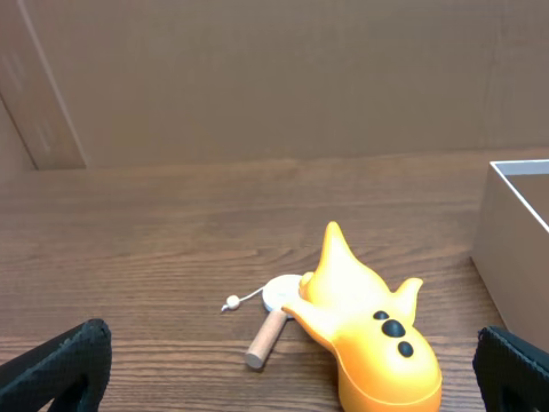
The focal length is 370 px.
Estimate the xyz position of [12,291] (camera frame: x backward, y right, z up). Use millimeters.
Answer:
(-400, -273, -89)

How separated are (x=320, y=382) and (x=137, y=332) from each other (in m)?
0.17

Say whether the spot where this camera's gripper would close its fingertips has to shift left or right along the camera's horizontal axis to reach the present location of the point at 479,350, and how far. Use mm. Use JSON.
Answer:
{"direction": "right", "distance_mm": 47}

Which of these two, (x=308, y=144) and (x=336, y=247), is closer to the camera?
(x=336, y=247)

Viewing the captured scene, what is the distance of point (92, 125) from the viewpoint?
2.078 ft

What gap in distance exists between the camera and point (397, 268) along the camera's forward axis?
360 mm

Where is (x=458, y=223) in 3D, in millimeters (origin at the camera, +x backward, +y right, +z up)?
(-411, 209, -20)

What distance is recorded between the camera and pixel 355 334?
0.23m

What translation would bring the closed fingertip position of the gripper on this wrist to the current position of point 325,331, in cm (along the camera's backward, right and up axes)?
(-14.8, 2.9, -4.9)

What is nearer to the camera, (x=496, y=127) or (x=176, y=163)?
(x=496, y=127)

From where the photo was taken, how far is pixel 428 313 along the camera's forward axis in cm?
30.8

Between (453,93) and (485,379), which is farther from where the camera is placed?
(453,93)

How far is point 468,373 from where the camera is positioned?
0.837 ft

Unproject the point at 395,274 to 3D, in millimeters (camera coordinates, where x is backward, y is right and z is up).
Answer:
(-353, 117, -66)

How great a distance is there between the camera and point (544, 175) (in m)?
0.31

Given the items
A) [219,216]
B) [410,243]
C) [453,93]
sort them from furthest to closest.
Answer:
[453,93] > [219,216] > [410,243]

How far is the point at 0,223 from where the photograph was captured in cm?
53.4

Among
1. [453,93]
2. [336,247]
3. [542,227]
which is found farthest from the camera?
[453,93]

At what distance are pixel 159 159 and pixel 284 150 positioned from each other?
0.710 ft

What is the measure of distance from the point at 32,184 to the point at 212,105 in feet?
1.11

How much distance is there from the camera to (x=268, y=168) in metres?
0.59

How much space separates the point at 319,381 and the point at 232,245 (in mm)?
196

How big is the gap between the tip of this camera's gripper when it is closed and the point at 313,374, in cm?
19.9

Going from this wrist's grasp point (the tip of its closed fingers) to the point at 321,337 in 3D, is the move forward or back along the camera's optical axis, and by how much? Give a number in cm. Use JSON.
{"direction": "forward", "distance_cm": 14.8}

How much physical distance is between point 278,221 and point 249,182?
122 millimetres

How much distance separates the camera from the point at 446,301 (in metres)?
0.32

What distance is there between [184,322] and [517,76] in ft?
1.81
